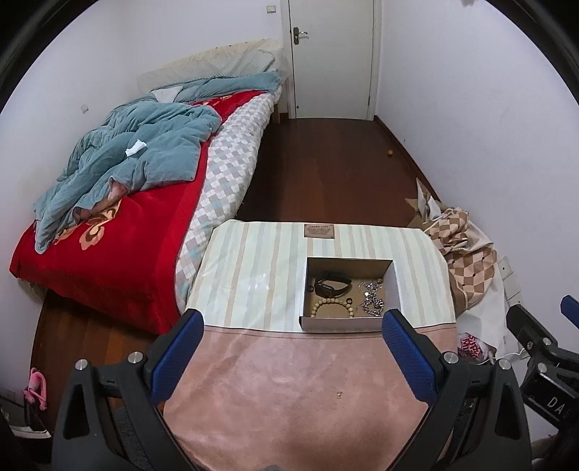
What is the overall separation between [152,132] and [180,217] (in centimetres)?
57.1

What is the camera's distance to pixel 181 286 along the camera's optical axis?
0.457 meters

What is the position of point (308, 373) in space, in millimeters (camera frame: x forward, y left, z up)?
(352, -30, -228)

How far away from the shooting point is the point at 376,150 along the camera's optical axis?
165.6 cm

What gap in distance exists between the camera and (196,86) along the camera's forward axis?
4.951 ft

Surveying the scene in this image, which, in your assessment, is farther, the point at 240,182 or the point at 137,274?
the point at 240,182

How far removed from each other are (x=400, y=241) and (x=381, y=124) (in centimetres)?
199.4

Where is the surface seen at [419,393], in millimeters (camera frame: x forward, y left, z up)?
(64, -52, -59)

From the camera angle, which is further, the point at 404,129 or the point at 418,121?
the point at 404,129

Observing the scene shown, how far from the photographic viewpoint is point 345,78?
5.637 feet

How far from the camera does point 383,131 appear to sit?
6.250 ft

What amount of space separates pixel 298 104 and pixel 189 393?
2.456m

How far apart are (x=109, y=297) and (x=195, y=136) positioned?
2.099 ft

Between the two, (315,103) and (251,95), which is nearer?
(251,95)

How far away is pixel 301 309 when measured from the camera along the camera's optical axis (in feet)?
1.186

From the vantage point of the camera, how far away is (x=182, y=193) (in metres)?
0.596

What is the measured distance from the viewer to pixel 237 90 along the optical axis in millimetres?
1373

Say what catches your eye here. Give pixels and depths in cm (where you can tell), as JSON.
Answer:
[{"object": "black watch", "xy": [332, 284], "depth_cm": 45.7}, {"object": "small dark ring", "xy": [348, 301]}, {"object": "wooden bead bracelet", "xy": [331, 305]}, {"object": "door", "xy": [331, 54]}, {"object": "cloth-covered table", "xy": [253, 275], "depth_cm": 48.2}, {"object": "open white cardboard box", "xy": [395, 286], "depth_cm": 38.1}]
